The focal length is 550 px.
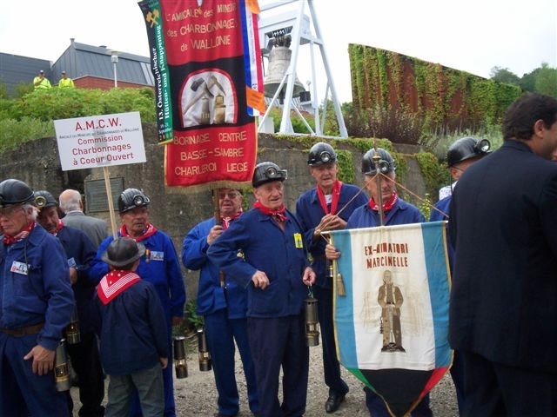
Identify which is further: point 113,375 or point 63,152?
point 63,152

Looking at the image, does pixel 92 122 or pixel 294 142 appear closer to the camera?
pixel 92 122

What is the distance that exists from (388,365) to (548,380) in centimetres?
130

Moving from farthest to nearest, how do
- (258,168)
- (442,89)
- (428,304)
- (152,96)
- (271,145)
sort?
1. (442,89)
2. (152,96)
3. (271,145)
4. (258,168)
5. (428,304)

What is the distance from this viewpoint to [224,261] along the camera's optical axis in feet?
13.9

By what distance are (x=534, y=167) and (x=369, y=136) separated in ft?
39.9

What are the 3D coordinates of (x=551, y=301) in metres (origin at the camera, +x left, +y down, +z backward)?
(-1.27, 0.44, -2.55)

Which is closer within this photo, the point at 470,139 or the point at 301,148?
the point at 470,139

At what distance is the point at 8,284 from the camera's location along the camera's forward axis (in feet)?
12.6

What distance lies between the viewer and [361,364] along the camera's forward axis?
3865 millimetres

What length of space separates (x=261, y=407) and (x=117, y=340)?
1.21 m

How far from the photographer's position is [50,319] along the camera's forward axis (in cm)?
375

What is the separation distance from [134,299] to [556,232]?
9.45ft

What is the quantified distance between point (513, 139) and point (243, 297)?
9.32 feet

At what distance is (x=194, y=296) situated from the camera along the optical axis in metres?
7.84

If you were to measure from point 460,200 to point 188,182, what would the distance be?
7.80 ft

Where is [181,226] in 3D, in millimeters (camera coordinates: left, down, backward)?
(1380, 254, -7785)

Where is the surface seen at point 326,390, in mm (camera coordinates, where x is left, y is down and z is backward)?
(-487, 1837, -5516)

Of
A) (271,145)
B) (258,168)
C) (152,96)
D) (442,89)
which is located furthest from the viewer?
(442,89)

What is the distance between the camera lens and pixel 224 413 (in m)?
5.00

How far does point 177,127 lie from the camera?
4.53m

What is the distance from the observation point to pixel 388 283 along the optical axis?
382cm

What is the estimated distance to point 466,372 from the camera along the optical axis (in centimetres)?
296
